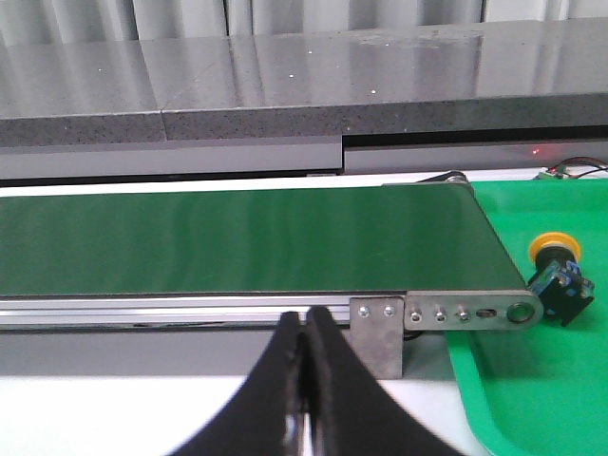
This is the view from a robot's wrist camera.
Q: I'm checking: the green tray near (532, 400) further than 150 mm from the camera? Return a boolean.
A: True
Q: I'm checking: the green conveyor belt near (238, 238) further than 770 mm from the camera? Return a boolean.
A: False
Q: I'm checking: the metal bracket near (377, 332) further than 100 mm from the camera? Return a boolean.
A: True
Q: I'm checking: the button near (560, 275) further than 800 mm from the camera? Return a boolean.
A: False
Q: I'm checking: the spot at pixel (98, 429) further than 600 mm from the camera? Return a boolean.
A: False
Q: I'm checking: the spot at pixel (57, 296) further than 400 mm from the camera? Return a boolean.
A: False
